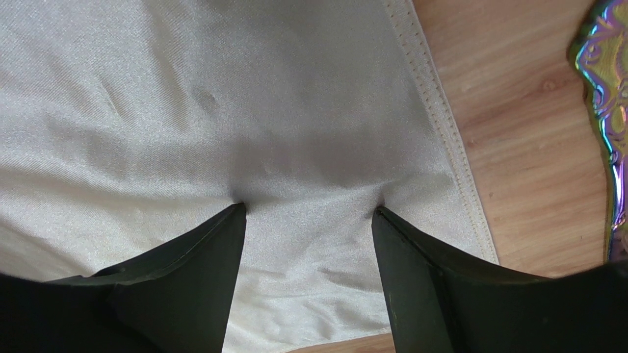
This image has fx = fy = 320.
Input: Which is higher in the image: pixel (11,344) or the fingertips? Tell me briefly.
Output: The fingertips are higher in the image.
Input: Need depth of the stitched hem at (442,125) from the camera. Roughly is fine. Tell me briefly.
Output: Maybe 12 cm.
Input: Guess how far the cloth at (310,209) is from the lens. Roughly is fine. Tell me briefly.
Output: Close to 15 cm.
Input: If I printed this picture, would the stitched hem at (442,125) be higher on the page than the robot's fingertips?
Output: Yes.
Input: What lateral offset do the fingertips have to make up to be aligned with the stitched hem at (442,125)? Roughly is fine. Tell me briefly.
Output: Probably 5 cm to the right.
